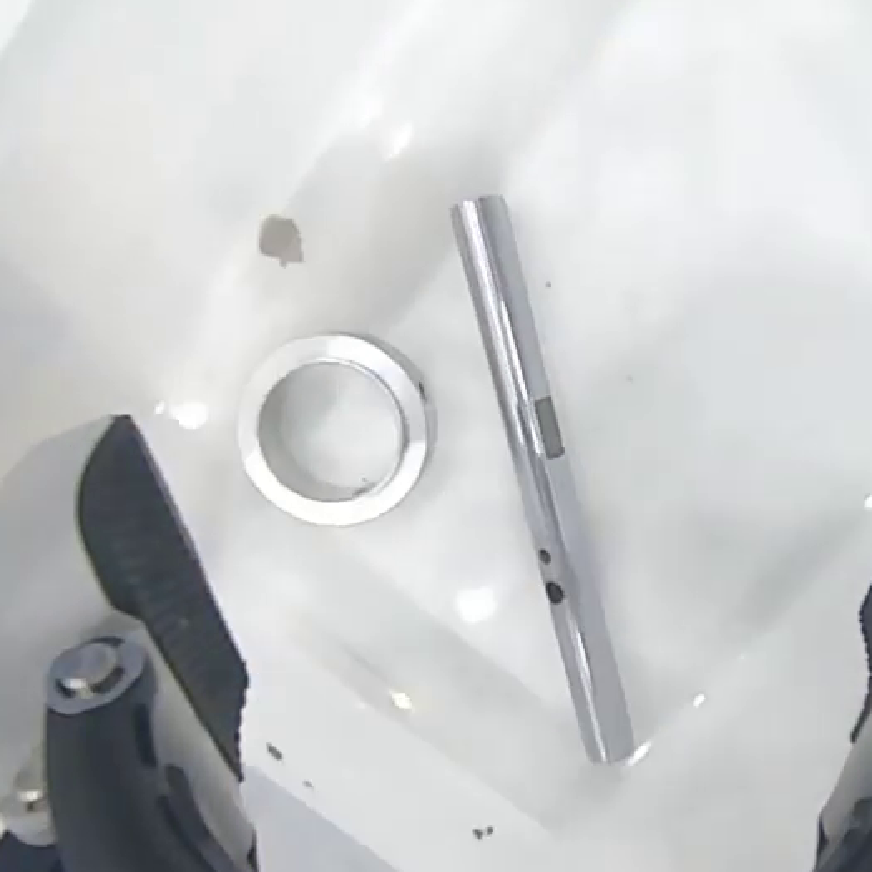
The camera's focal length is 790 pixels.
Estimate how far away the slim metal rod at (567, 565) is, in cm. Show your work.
Real size ≈ 15.7 cm
Edge pixels: (475, 198), (617, 764)
Size in pixels = √((617 − 475)² + (764 − 198)²) = 584 px
Depth = focal length × real size / size in pixels = 790 × 15.7 / 584 = 21.2 cm
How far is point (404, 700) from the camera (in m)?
0.225
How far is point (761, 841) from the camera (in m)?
0.225
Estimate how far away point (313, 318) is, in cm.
20.8
